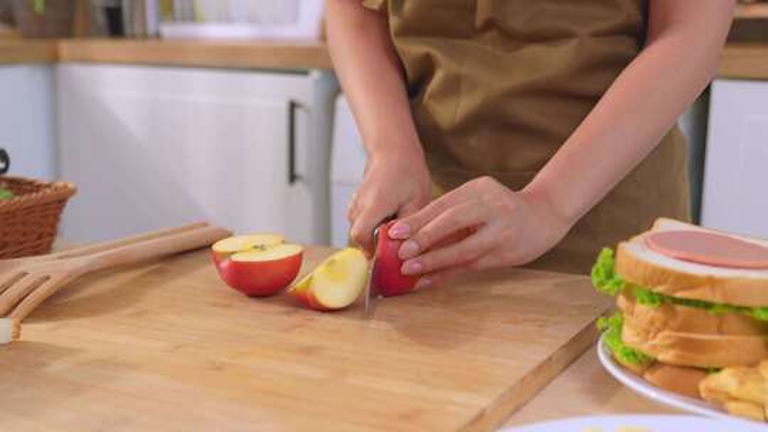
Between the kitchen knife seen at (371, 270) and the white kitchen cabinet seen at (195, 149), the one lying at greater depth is the white kitchen cabinet.
